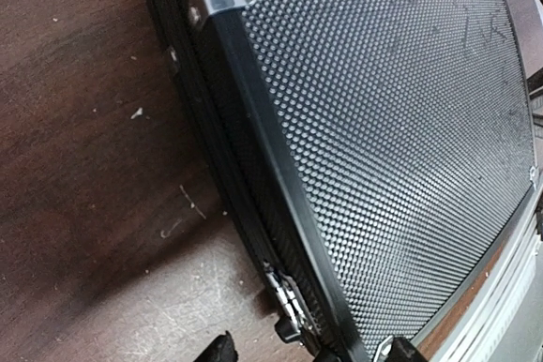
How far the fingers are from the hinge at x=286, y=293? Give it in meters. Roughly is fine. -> Roughly 0.03 meters.
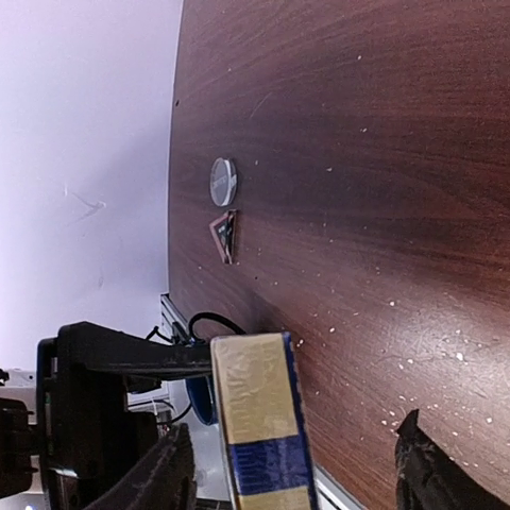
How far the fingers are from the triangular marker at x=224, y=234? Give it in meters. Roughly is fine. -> Roughly 0.37 meters.
